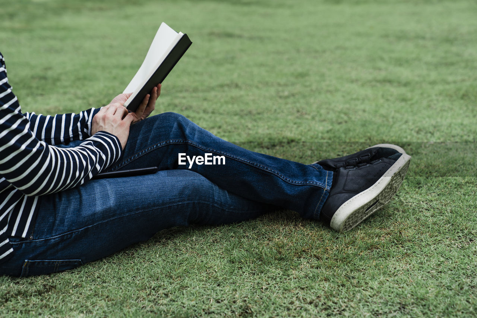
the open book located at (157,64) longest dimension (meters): 0.23
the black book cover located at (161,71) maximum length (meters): 0.23
